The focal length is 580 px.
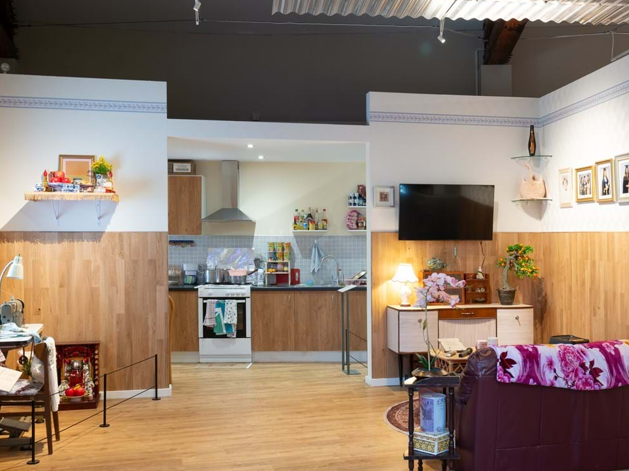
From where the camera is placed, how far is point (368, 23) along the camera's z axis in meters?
7.89

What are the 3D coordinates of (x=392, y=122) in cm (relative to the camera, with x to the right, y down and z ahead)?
(84, -122, 636)

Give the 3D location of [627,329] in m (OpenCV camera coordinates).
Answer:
(2.61, 0.79, 4.88)

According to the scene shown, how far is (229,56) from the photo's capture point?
7.98m

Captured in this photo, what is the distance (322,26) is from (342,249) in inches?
122

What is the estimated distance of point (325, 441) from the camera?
431 cm

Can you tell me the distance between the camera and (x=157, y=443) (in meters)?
4.26

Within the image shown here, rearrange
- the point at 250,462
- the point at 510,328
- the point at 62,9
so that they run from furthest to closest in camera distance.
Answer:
the point at 62,9, the point at 510,328, the point at 250,462

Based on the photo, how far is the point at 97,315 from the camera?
5.58 m

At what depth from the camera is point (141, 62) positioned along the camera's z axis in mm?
7759

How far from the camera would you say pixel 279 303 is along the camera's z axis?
7.49 meters

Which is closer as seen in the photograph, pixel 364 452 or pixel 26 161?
pixel 364 452

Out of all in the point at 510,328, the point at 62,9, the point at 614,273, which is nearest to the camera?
the point at 614,273

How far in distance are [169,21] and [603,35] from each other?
229 inches

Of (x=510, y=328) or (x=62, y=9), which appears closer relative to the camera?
(x=510, y=328)

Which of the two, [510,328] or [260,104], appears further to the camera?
[260,104]

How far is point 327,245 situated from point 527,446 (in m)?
5.22

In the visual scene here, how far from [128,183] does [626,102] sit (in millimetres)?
4567

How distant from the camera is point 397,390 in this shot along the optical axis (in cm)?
595

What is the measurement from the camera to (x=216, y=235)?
8.22 metres

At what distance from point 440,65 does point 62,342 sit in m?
6.09

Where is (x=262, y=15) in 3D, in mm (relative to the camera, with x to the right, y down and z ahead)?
(-681, -2874, 7703)

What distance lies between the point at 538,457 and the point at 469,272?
3200 millimetres
